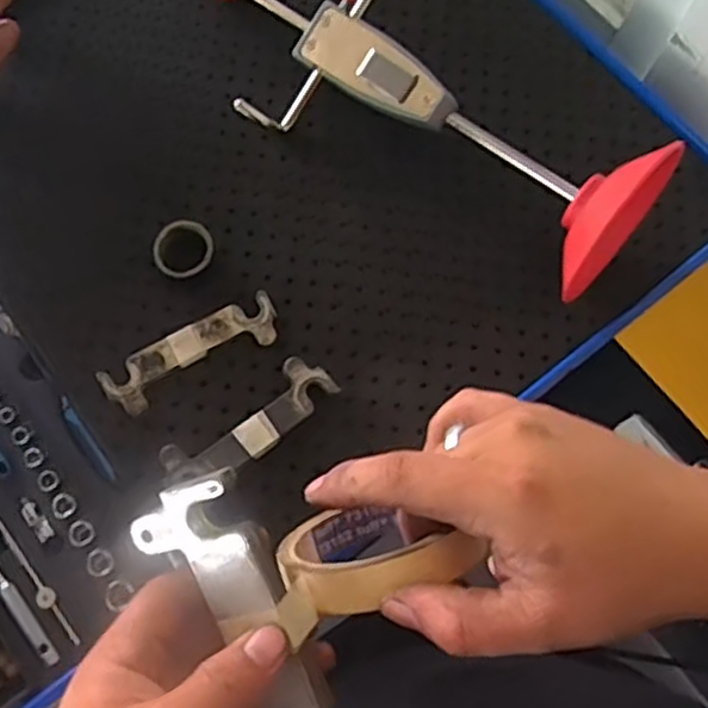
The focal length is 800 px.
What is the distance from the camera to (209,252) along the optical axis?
53.0 centimetres

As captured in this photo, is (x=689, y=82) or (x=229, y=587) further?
(x=689, y=82)

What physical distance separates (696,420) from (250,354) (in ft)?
1.847

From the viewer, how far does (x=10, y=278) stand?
1.719ft

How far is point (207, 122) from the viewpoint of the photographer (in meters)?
0.573

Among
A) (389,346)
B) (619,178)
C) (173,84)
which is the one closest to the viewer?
(619,178)

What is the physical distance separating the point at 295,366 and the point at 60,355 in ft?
0.507

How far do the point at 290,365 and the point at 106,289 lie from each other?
0.138m

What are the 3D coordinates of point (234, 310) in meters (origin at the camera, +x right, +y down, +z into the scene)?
(-0.079, -0.029, 0.522)

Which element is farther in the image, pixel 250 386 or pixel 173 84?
pixel 173 84

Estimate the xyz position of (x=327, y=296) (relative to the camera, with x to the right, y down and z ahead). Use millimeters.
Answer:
(-18, -39, 541)

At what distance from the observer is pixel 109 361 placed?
0.509m

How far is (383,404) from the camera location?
0.519 m

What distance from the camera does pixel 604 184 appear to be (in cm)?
48.9

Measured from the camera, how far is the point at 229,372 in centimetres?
51.7

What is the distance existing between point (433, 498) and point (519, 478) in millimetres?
31

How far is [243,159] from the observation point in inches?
22.35

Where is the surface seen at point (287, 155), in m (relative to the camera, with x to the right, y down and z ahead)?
(-0.048, -0.142, 0.569)

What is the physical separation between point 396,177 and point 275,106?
0.335 feet

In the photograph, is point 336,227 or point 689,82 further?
point 689,82

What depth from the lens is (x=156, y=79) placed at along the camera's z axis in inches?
22.97

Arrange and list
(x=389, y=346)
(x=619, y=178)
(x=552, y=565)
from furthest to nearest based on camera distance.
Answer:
1. (x=389, y=346)
2. (x=619, y=178)
3. (x=552, y=565)
